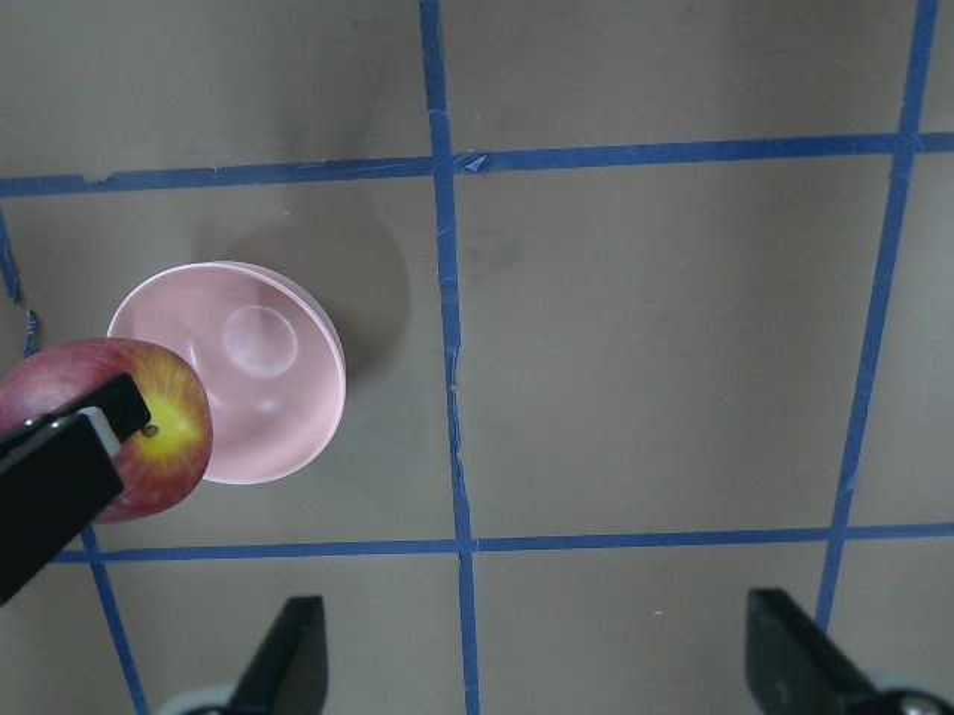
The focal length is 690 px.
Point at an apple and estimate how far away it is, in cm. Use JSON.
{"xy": [160, 462], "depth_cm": 27.2}
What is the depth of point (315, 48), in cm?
33.6
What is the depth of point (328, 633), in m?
0.473
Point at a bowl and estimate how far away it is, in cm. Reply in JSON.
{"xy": [260, 341], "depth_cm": 39.4}
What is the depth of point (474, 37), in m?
0.333
